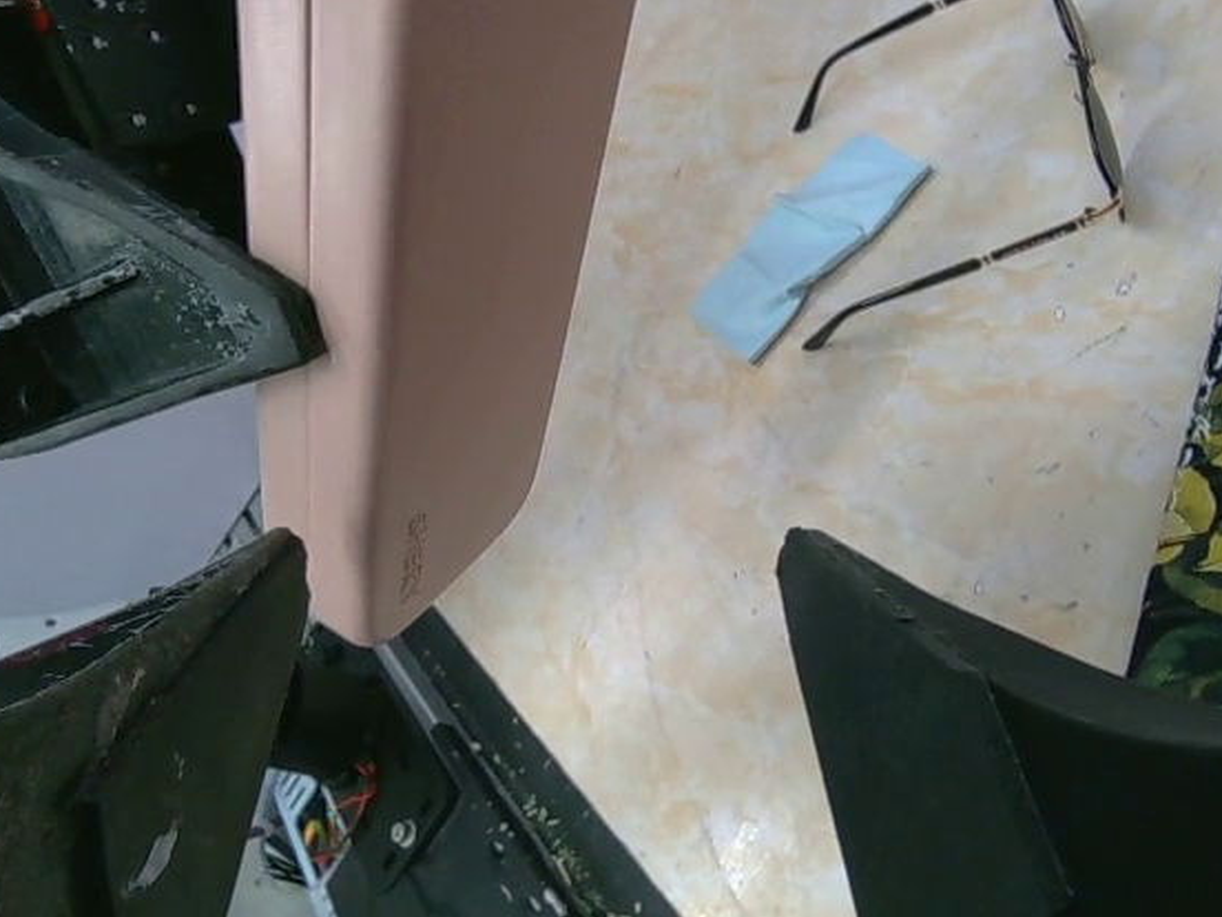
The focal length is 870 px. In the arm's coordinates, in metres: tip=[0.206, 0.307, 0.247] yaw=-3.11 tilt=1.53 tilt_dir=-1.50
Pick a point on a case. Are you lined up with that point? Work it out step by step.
Case: pixel (428, 222)
Where the gripper would land if lowered straight down: (996, 801)
Error right in the picture ≈ 0.015 m, ignoring height (the point only appears left of the landing spot because of the viewpoint)
Error up in the picture ≈ 0.031 m
Picture right, in the arm's axes = (cos(yaw), sin(yaw)) = (cos(-3.11), sin(-3.11)) = (-1.000, -0.032)
Picture up, in the arm's axes = (-sin(yaw), cos(yaw)) = (0.032, -1.000)
Move = error right × picture right + error up × picture up = 0.015 × (-1.000, -0.032) + 0.031 × (0.032, -1.000) = (-0.014, -0.031) m
Goal = tip + move = (0.206, 0.307) + (-0.014, -0.031) = (0.192, 0.276) m
Distance to move = √((-0.014)² + (-0.031)²) = 0.034 m
Lined up (within 0.02 m)? 0.034 ≥ 0.02, so no
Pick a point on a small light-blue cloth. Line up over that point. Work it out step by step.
Small light-blue cloth: pixel (811, 244)
Where the gripper would land if lowered straight down: (996, 801)
Error right in the picture ≈ -0.009 m
Error up in the picture ≈ 0.267 m
Picture right, in the arm's axes = (cos(yaw), sin(yaw)) = (cos(-3.11), sin(-3.11)) = (-1.000, -0.032)
Picture up, in the arm's axes = (-sin(yaw), cos(yaw)) = (0.032, -1.000)
Move = error right × picture right + error up × picture up = -0.009 × (-1.000, -0.032) + 0.267 × (0.032, -1.000) = (0.018, -0.267) m
Goal = tip + move = (0.206, 0.307) + (0.018, -0.267) = (0.224, 0.040) m
Distance to move = √(0.018² + (-0.267)²) = 0.268 m
Lined up before moving (within 0.02 m)? 0.268 ≥ 0.02, so no
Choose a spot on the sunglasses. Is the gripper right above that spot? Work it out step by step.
Sunglasses: pixel (1101, 129)
Where the gripper would land if lowered straight down: (996, 801)
Error right in the picture ≈ 0.119 m
Error up in the picture ≈ 0.211 m
Picture right, in the arm's axes = (cos(yaw), sin(yaw)) = (cos(-3.11), sin(-3.11)) = (-1.000, -0.032)
Picture up, in the arm's axes = (-sin(yaw), cos(yaw)) = (0.032, -1.000)
Move = error right × picture right + error up × picture up = 0.119 × (-1.000, -0.032) + 0.211 × (0.032, -1.000) = (-0.112, -0.215) m
Goal = tip + move = (0.206, 0.307) + (-0.112, -0.215) = (0.094, 0.092) m
Distance to move = √((-0.112)² + (-0.215)²) = 0.242 m
Lined up (within 0.02 m)? 0.242 ≥ 0.02, so no
